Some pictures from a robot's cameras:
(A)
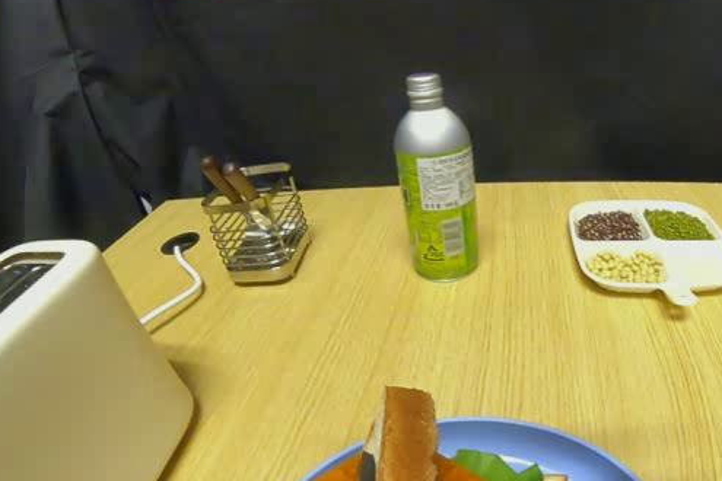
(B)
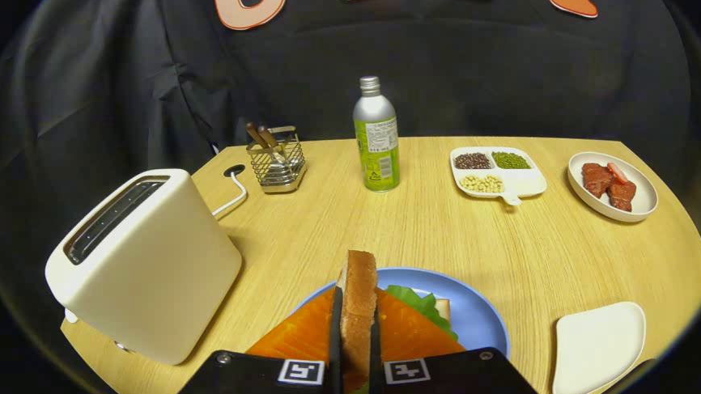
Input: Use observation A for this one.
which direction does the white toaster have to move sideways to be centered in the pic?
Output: right
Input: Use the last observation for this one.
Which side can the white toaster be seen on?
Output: left
